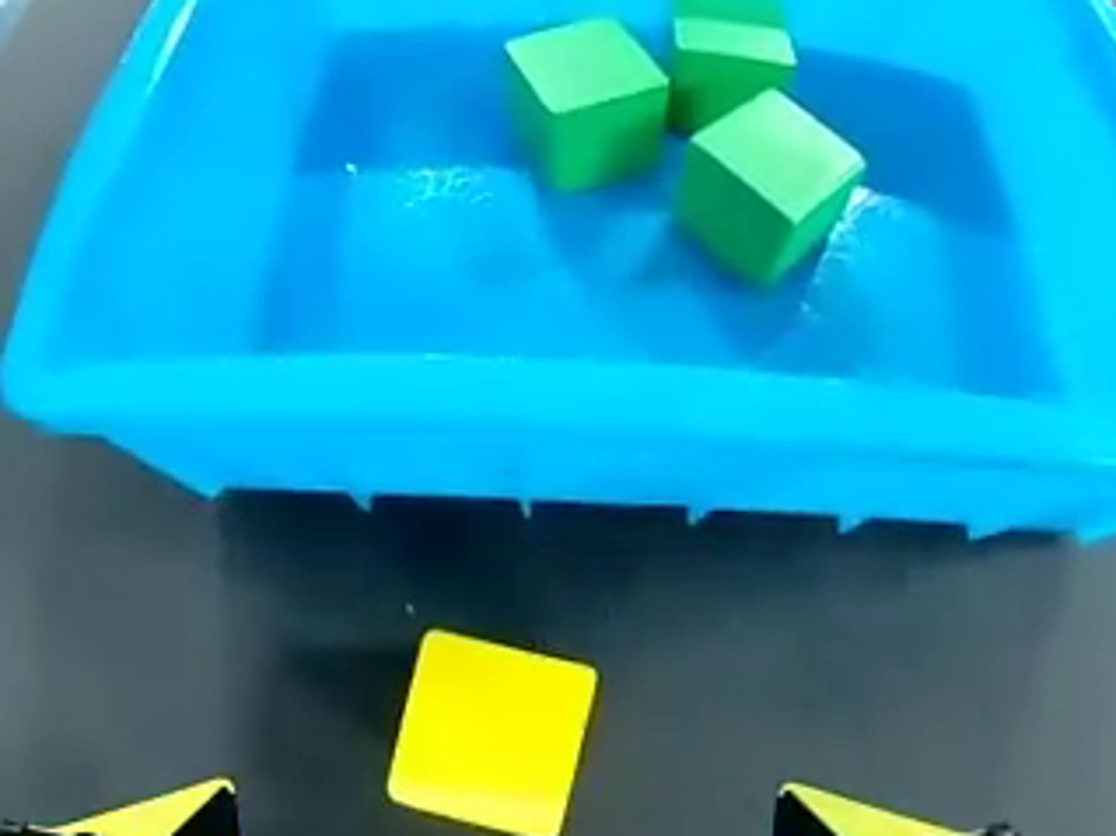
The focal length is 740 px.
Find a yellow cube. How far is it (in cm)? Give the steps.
Position in the image: (495, 711)
Edges: (406, 715), (576, 757)
Apparent span = √((576 - 406)² + (757 - 715)²) = 175 px
Actual span ≈ 2.9 cm
Depth = focal length × actual span / apparent span = 740 × 2.9 / 175 = 12.3 cm
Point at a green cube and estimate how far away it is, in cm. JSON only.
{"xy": [589, 92], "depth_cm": 14.2}
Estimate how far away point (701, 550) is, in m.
0.156
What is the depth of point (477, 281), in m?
0.168
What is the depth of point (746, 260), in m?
0.155
